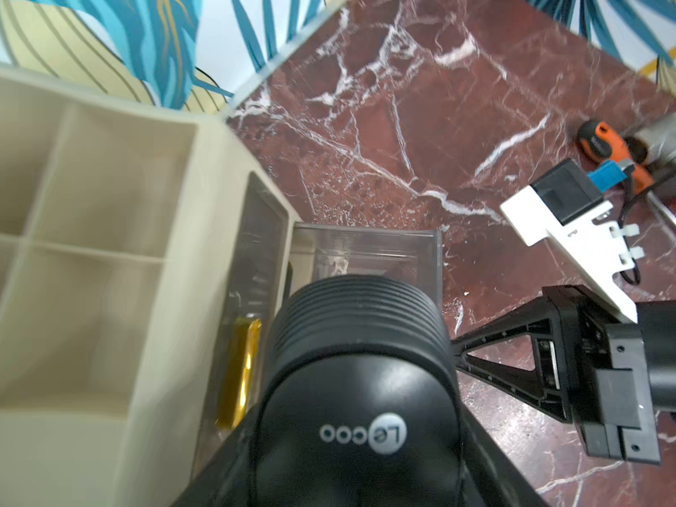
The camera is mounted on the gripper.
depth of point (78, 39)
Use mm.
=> Approx. 306 mm.
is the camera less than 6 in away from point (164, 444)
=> Yes.
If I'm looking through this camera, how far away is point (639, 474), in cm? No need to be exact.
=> Approx. 27 cm.
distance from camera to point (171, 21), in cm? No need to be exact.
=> Approx. 35 cm.
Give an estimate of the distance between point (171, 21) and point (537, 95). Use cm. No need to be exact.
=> Approx. 47 cm.
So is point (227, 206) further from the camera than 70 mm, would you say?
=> Yes.
